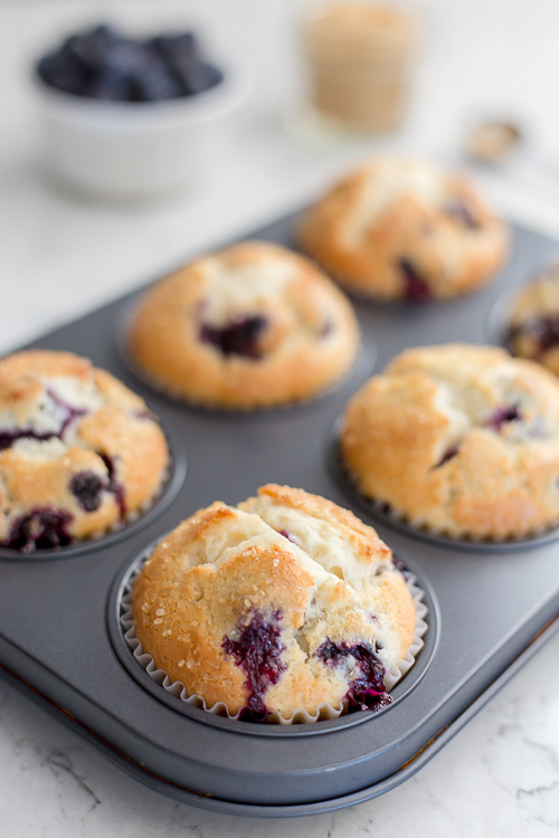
true width of the blueberry muffin @ (275, 607): 7 cm
the bowl of blueberries @ (133, 112) est. width: 8 cm
est. distance the bowl of blueberries @ (133, 112) to the muffin tin cup @ (223, 705): 28 cm
longest extent of the muffin tin cup @ (223, 705): 7 cm
camera-to-muffin tin cup @ (223, 705) distance: 31 cm
